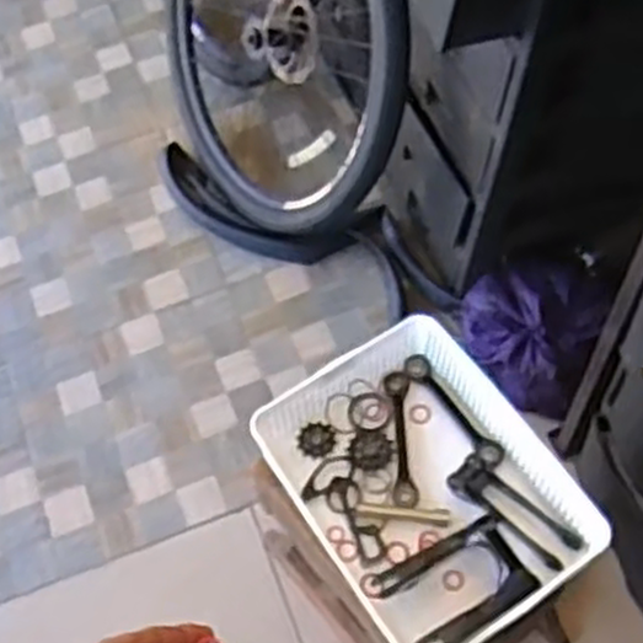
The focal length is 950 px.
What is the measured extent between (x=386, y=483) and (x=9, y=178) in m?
1.145

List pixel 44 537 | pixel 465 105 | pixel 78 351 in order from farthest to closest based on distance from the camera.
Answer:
pixel 78 351, pixel 44 537, pixel 465 105

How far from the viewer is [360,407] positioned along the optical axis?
1.116 metres

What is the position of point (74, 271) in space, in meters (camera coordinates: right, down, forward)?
(-0.451, -0.092, 1.741)

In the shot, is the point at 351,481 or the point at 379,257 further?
the point at 379,257

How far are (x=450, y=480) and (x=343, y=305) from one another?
672 mm

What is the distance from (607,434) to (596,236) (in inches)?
14.65

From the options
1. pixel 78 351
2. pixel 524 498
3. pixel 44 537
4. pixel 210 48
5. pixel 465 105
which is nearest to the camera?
pixel 524 498

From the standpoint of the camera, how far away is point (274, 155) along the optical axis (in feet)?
5.825

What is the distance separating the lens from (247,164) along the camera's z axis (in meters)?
1.778

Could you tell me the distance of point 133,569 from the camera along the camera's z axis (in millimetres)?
1470

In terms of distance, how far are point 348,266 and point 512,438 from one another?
0.709 metres

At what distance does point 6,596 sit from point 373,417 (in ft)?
2.278

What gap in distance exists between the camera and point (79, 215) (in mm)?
1809

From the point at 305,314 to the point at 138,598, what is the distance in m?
0.550

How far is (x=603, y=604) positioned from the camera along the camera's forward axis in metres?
1.356

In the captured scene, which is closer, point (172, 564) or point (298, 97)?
point (172, 564)

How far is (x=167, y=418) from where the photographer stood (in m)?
1.591

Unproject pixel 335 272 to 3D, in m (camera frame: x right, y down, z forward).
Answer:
(0.024, -0.089, 1.719)

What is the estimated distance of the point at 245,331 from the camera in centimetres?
166.4

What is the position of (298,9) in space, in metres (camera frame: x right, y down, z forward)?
(-0.038, -0.513, 1.563)

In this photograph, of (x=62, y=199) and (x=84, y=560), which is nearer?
(x=84, y=560)

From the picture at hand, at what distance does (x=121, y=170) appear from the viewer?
1.858 metres
